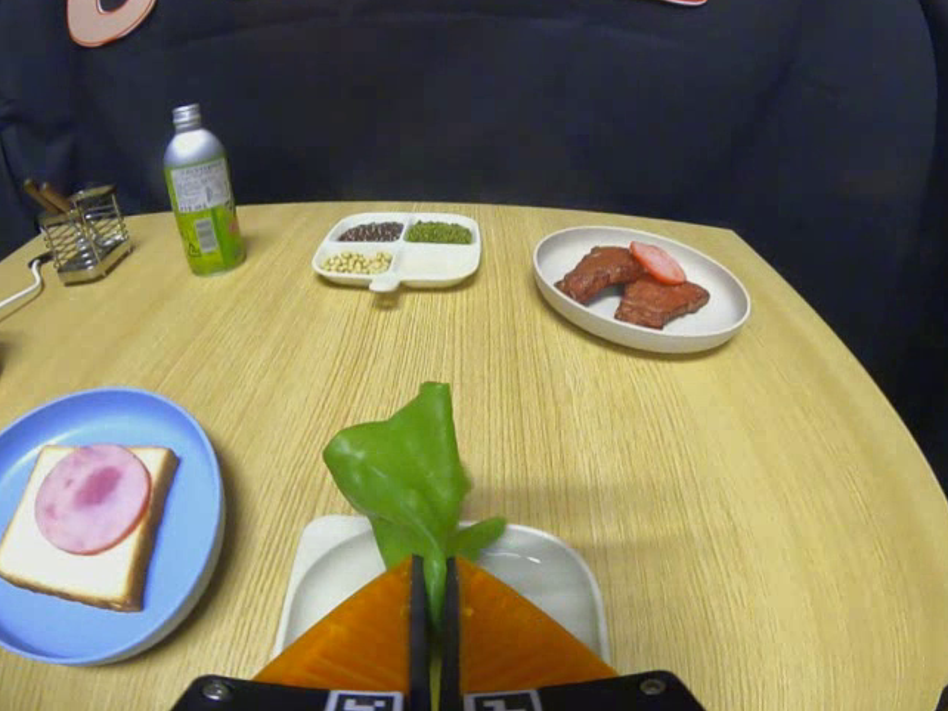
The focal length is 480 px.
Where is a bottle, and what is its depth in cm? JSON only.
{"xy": [197, 157], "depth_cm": 37.6}
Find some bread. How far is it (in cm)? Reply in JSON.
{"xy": [86, 578], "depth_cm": 16.9}
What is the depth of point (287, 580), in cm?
20.7
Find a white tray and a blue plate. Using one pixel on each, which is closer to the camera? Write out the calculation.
White tray: at (427, 263), depth ≈ 44.6 cm
Blue plate: at (105, 633), depth ≈ 15.5 cm
Depths: 15.5 < 44.6
Answer: blue plate
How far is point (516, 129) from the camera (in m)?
0.595
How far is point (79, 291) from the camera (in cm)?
45.0
